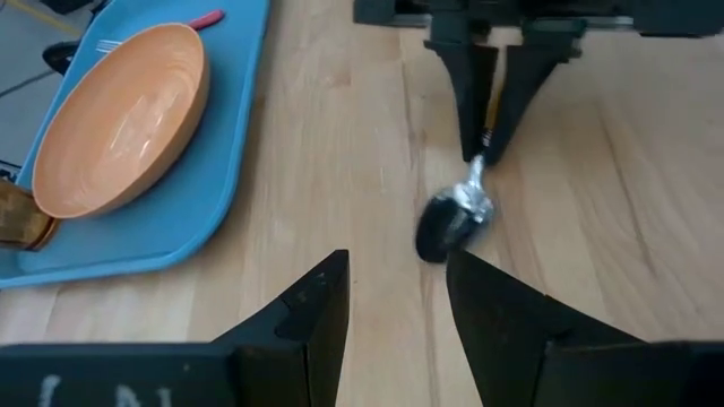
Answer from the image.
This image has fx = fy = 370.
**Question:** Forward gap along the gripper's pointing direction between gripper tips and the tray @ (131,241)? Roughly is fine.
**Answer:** The approach depth from the fingertips to the tray @ (131,241) is about 22cm.

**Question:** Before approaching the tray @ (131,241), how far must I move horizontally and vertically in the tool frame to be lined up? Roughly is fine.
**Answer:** The alignment correction needed for the tray @ (131,241) in the tool frame is 24cm left and 10cm down.

